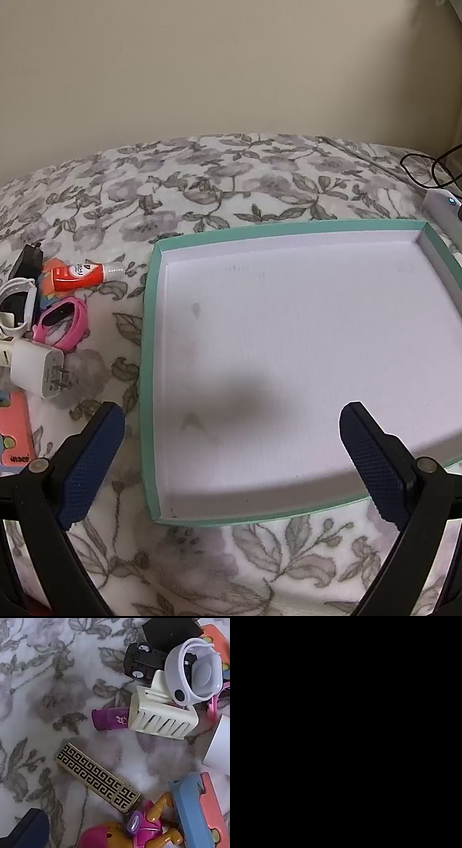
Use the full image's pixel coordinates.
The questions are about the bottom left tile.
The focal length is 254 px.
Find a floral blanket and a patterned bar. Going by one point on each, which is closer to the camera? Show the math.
Floral blanket: at (3, 660), depth ≈ 28.3 cm
Patterned bar: at (98, 775), depth ≈ 19.9 cm
Comparison: 19.9 < 28.3
Closer to the camera: patterned bar
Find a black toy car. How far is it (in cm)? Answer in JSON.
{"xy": [142, 660], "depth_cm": 21.6}
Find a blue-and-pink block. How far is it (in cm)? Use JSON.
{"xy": [200, 825], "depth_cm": 15.9}
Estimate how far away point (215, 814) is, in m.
0.175
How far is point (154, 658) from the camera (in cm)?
22.2
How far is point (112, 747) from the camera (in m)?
0.223
